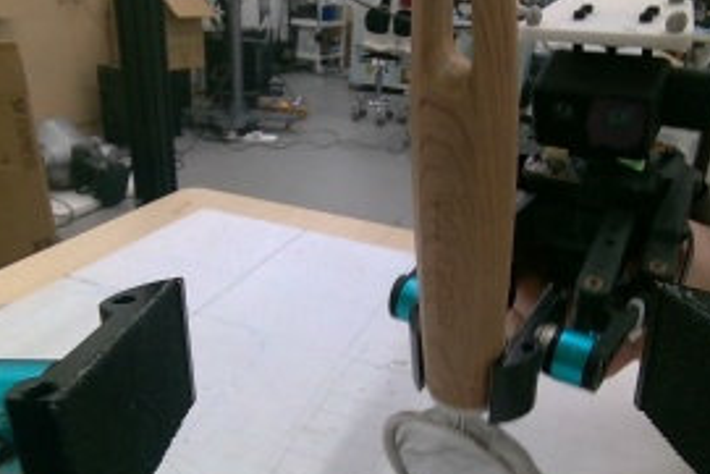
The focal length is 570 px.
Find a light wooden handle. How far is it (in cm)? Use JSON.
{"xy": [465, 92], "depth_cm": 10.8}
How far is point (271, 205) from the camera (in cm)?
71.6
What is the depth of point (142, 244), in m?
0.547
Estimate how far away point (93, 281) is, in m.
0.478
